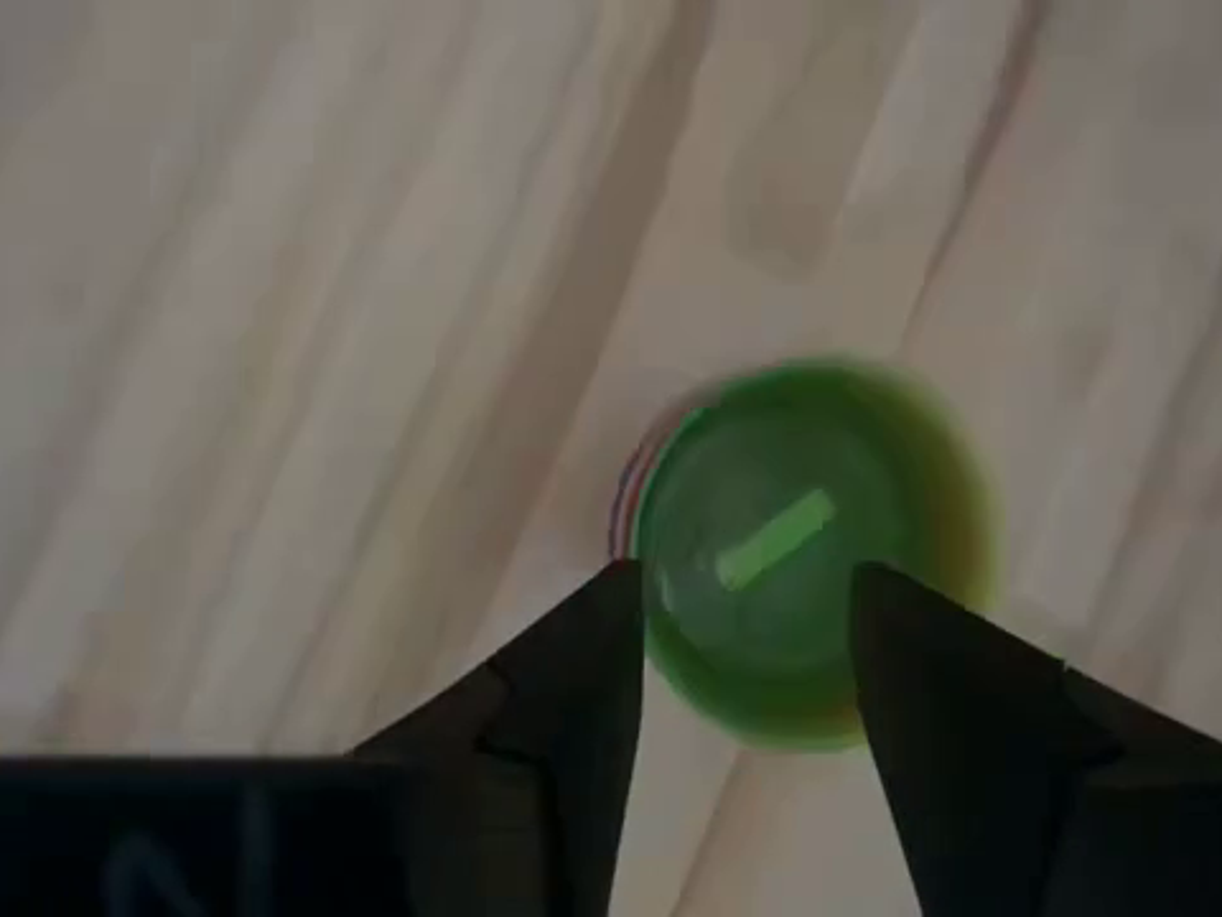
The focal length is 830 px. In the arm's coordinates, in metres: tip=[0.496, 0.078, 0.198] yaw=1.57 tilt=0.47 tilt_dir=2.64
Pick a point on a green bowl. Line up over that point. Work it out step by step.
Green bowl: at (800, 475)
Where the gripper would land: (584, 549)
Offset right in the image ≈ 0.068 m
Offset up in the image ≈ 0.026 m
Image right, in the arm's axes = (cos(yaw), sin(yaw)) = (cos(1.57), sin(1.57)) = (0.001, 1.000)
Image up, in the arm's axes = (-sin(yaw), cos(yaw)) = (-1.000, 0.001)
Move = offset right × image right + offset up × image up = 0.068 × (0.001, 1.000) + 0.026 × (-1.000, 0.001) = (-0.026, 0.068) m
Goal = tip + move = (0.496, 0.078) + (-0.026, 0.068) = (0.470, 0.146) m
Length of the move = √((-0.026)² + 0.068²) = 0.073 m
Already lined up (within 0.02 m)? 0.073 ≥ 0.02, so no
